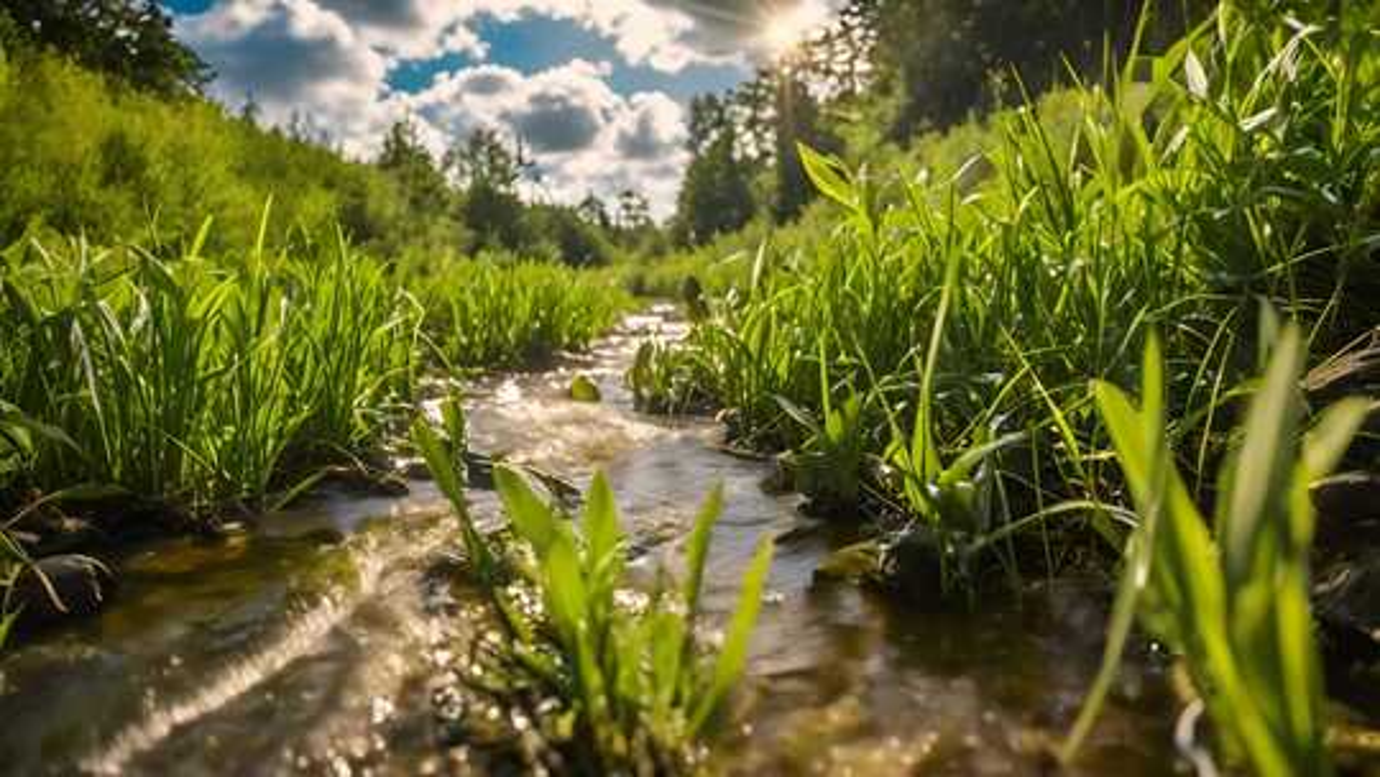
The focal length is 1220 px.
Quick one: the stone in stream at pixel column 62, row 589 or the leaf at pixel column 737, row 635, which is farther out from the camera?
That would be the stone in stream.
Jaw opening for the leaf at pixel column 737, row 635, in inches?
0.5 inches wide.
